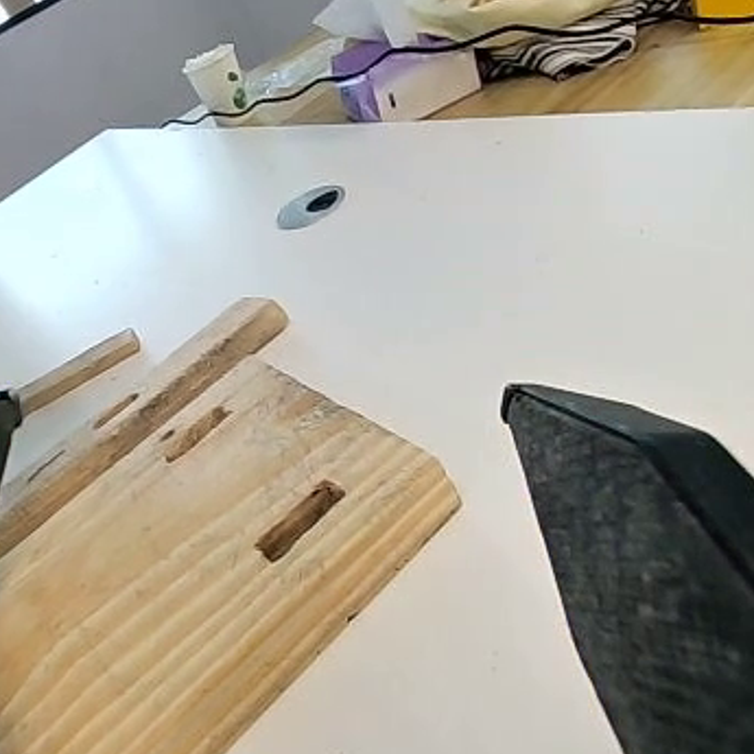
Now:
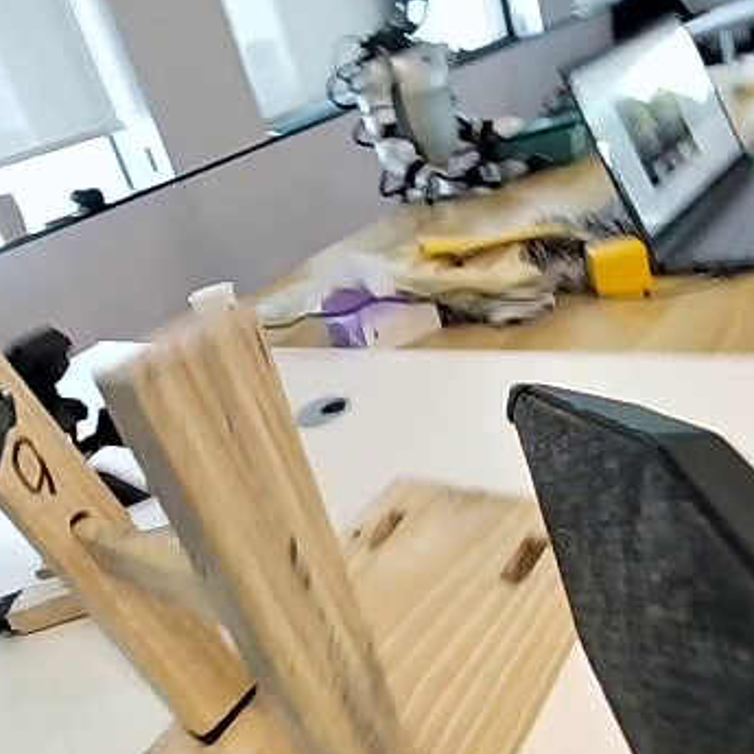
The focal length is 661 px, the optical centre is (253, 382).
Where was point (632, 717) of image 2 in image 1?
on the gripper
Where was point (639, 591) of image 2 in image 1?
on the gripper
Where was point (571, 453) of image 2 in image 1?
on the gripper
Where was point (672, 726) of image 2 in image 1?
on the gripper
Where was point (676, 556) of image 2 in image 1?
on the gripper
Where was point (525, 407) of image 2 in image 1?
on the gripper
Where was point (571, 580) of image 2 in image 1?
on the gripper
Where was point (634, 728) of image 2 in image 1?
on the gripper
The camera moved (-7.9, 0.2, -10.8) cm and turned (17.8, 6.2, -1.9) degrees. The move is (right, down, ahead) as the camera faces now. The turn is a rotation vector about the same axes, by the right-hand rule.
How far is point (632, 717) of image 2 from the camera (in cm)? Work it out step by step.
Same point in image 1: it moves with the camera, so can't triangulate
Depth: about 7.2 cm
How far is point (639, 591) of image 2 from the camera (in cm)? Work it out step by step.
Same point in image 1: it moves with the camera, so can't triangulate
Depth: about 6.9 cm
